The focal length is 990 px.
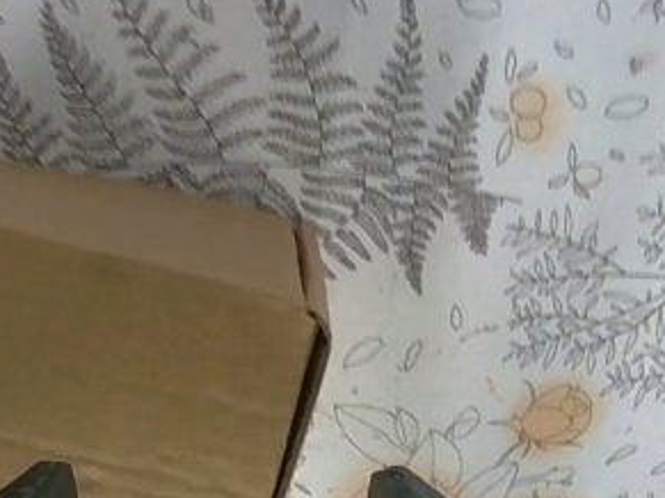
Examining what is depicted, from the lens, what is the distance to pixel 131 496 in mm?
173

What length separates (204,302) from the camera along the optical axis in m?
0.169

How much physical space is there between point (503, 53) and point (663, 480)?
4.89 inches

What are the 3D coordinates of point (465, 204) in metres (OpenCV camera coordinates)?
(0.033, -0.011, 0.264)

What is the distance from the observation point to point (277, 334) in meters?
0.171

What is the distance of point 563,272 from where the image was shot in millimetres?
268

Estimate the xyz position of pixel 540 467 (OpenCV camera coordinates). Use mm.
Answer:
(57, 61, 276)

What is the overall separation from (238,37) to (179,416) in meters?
0.116

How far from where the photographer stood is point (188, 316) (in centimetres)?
16.9

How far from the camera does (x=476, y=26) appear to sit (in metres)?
0.257

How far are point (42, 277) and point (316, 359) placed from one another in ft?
0.163

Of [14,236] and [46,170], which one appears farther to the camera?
[46,170]

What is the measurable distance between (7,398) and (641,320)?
0.566 ft

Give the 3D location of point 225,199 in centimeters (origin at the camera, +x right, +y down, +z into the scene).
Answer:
(-2.9, -1.2, 25.9)

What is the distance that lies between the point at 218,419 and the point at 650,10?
157 millimetres

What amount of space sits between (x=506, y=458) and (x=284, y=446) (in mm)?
117

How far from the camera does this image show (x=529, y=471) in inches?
10.86

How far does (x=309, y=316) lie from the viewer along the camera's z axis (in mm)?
172

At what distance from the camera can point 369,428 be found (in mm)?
271
